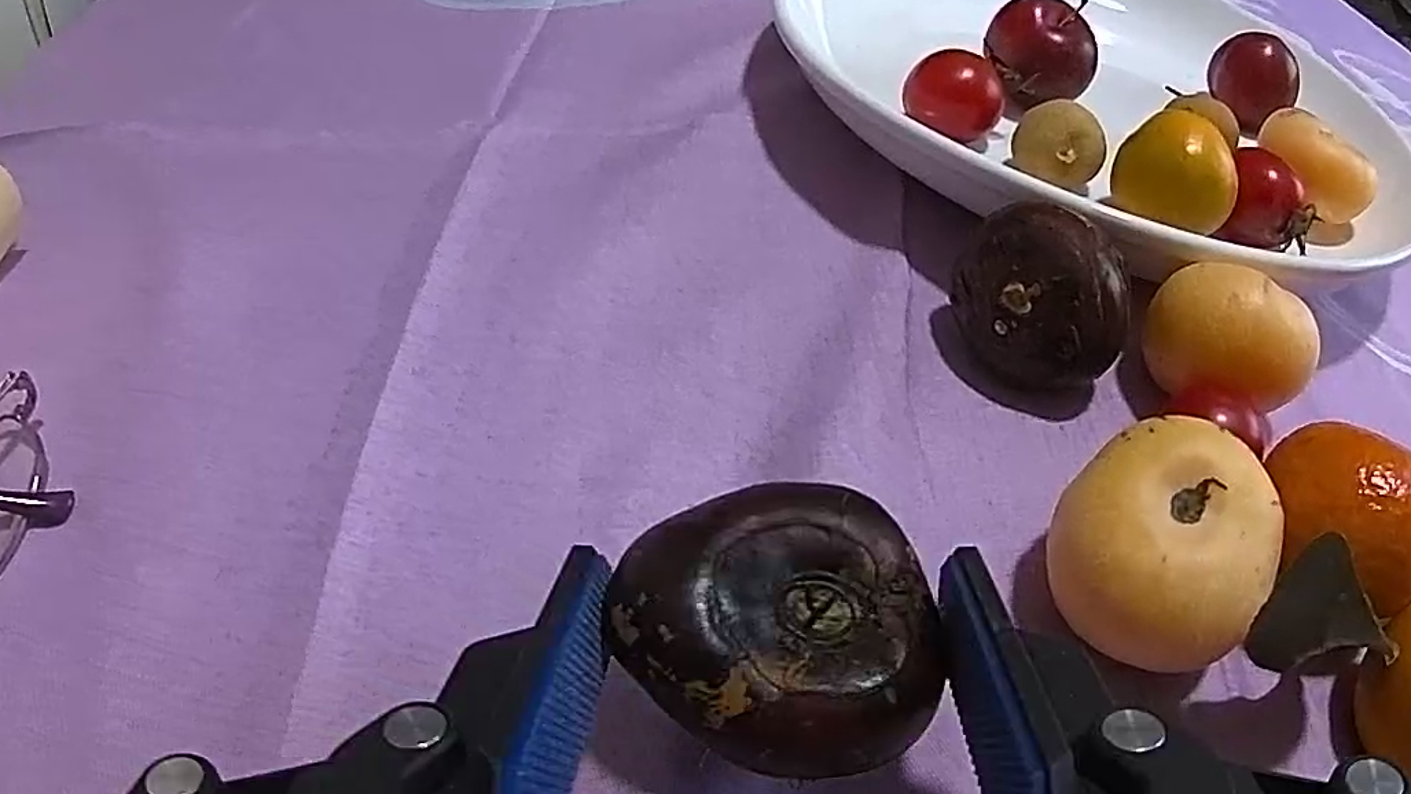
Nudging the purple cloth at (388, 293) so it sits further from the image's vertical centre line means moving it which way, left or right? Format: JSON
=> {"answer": "left"}
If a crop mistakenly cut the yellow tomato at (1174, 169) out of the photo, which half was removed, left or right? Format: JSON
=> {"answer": "right"}
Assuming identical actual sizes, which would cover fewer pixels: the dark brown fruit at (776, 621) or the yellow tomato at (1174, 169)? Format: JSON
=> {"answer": "the yellow tomato"}
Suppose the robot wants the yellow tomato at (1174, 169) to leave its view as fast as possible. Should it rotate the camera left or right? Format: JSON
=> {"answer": "left"}
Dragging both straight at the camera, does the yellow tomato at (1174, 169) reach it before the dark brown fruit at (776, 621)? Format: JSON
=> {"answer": "no"}
